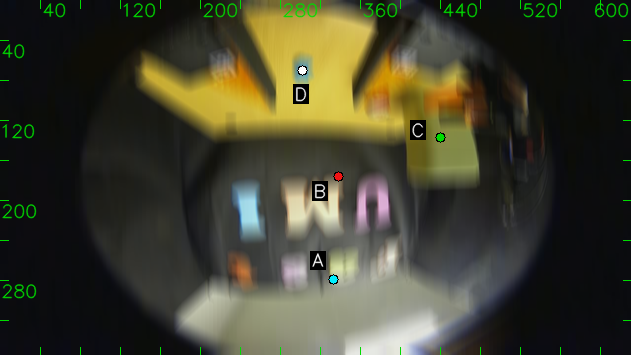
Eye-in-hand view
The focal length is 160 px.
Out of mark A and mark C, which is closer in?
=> Mark C.
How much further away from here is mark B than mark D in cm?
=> Around 64cm.
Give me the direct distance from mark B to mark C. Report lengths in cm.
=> Around 66cm.
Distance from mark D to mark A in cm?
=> Around 142cm.
